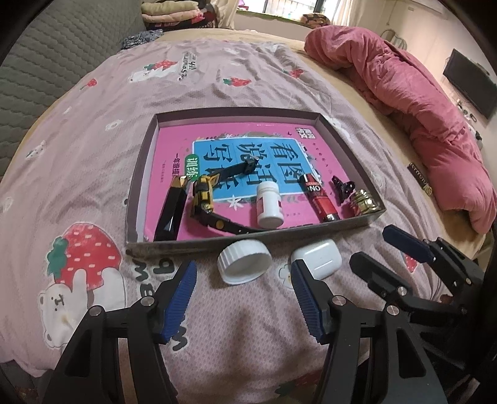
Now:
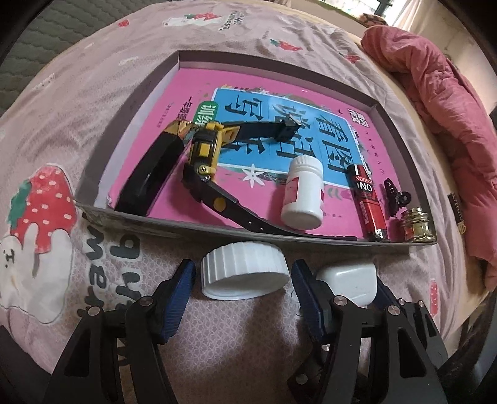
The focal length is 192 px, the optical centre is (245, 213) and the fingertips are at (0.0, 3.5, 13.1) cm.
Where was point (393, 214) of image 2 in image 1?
[343, 201]
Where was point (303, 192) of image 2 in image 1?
[266, 205]
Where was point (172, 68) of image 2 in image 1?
[155, 130]
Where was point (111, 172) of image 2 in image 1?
[140, 219]
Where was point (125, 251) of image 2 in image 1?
[164, 269]
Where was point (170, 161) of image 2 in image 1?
[181, 205]
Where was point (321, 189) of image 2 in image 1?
[278, 200]
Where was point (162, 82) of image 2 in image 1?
[152, 145]
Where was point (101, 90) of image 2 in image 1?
[101, 157]
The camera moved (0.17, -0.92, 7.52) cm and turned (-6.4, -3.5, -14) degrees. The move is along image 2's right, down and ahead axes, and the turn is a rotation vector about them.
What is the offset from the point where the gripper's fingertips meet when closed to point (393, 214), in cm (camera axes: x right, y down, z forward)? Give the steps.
In image 1: (343, 201)
Lens distortion: too large to triangulate
Depth by eye ≈ 14.8 cm
Right of the camera ≈ 14.5 cm
Down from the camera ≈ 0.2 cm
Offset = (right, down, depth) - fingertips = (14.5, 0.2, 14.8) - (0.0, 3.5, 13.1) = (14.5, -3.3, 1.7) cm
Between the fingers? no
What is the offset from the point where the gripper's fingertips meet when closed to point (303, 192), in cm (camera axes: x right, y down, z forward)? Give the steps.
In image 1: (266, 205)
Lens distortion: small
Corrected for the turn = (266, 205) rotated by (6.4, 3.5, 14) degrees = (282, 190)
Parallax in x = 282 - 303 = -21 px
Pixels from centre = 282 - 245 = 37 px
Depth = (focal length * move right - pixels from centre * move ahead) / parallax = (192 * 0.17 - 37 * 7.52) / (-21) = (32.64 - 278.24) / (-21) = -245.6 / (-21) = 11.7 cm
Right of the camera = (x - centre x) * depth / focal length = (303 - 245) * 11.7 / 192 = 3.5 cm
Down from the camera = (y - centre y) * depth / focal length = (192 - 213) * 11.7 / 192 = -1.3 cm
Offset = (right, down, depth) - fingertips = (3.5, -1.3, 11.7) - (0.0, 3.5, 13.1) = (3.5, -4.8, -1.4) cm
Between the fingers? no
